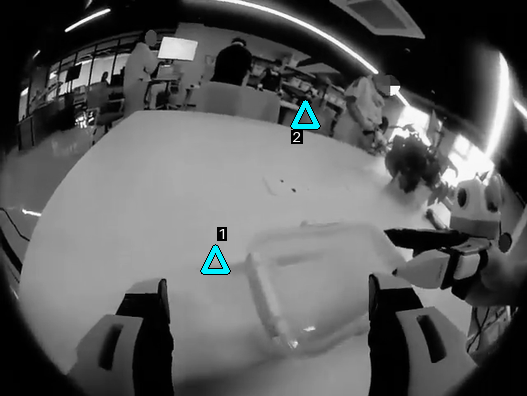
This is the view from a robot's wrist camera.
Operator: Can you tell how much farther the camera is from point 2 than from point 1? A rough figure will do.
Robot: Point 2 sits 201 cm further back.
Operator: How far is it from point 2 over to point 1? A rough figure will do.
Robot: Around 242 cm, point to point.
